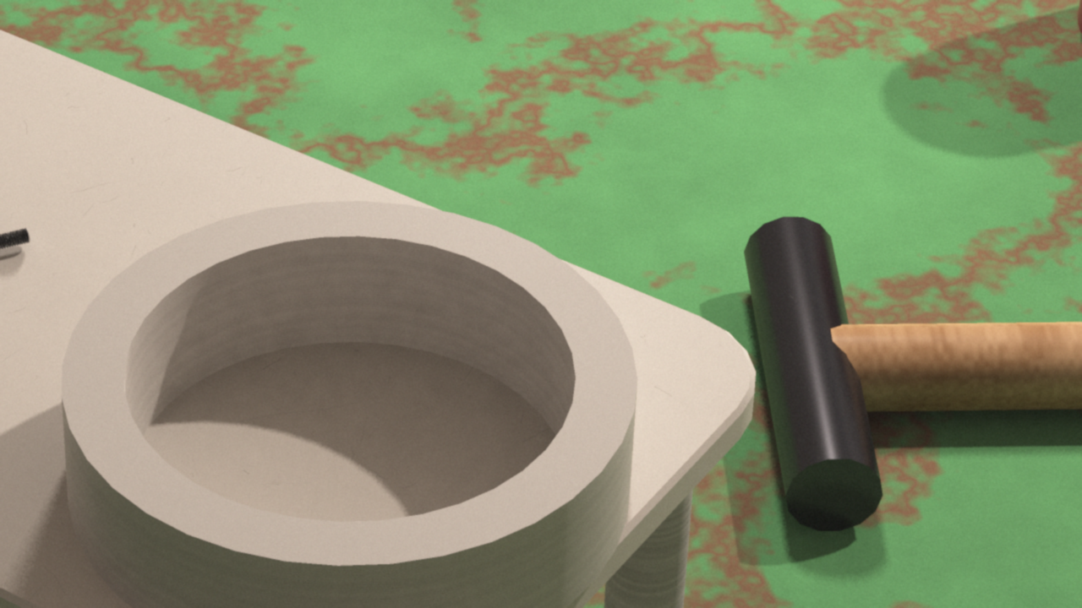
Prompt: The point at (x=114, y=142) — depth?
A: 319 mm
B: 700 mm
C: 1536 mm
D: 3373 mm
Response: B

Prompt: Distance from the hammer at pixel (x=877, y=371) to the point at (x=303, y=189)?
A: 364 mm
B: 1313 mm
C: 2494 mm
D: 691 mm
Response: A

Prompt: How long would a straight line from the point at (x=455, y=352) to the point at (x=437, y=33) be?
A: 367 mm
B: 811 mm
C: 1205 mm
D: 546 mm
Response: D

